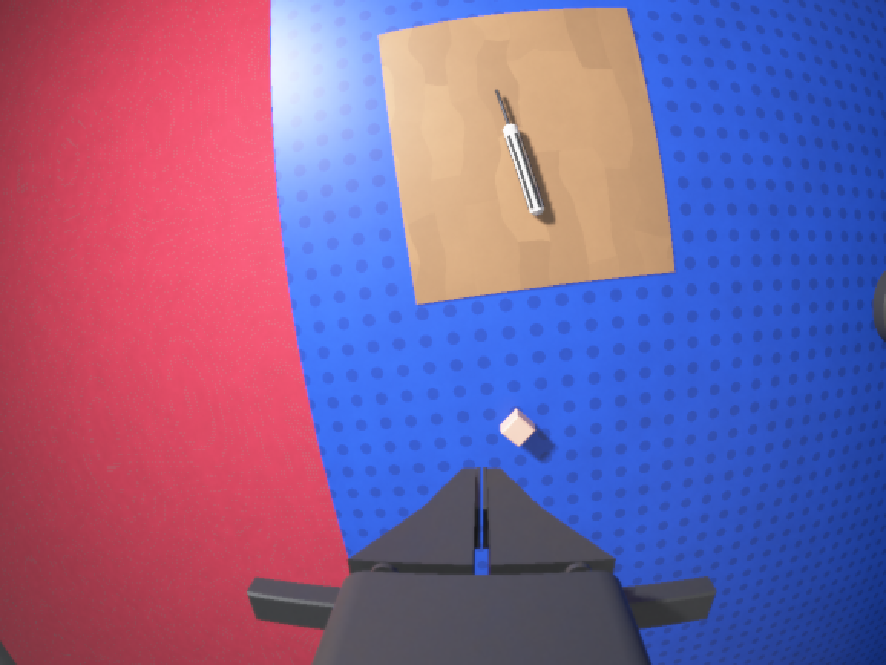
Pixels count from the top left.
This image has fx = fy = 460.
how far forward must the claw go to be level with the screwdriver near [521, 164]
25.2 cm
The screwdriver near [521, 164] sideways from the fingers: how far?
3.2 cm to the right
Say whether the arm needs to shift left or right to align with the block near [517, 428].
right
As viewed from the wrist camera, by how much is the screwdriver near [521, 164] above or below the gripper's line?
14.0 cm up
